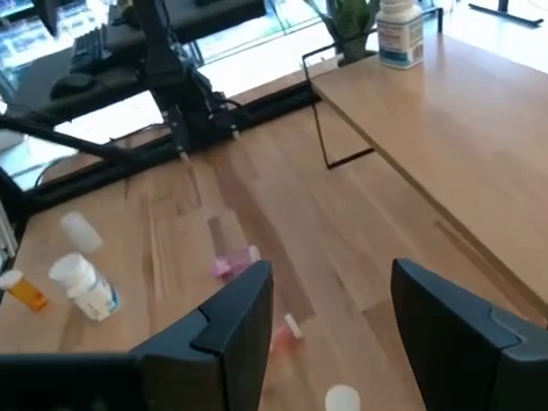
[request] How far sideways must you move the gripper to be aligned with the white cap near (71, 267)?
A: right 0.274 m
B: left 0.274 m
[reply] B
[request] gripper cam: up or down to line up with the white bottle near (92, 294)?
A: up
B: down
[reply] B
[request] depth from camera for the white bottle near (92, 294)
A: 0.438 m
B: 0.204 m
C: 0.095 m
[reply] A
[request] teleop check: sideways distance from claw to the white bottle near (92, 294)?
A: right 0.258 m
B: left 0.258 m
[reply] B
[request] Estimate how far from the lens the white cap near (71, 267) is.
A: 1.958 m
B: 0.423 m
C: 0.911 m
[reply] B
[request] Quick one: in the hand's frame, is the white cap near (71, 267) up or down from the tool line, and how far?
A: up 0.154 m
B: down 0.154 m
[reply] B
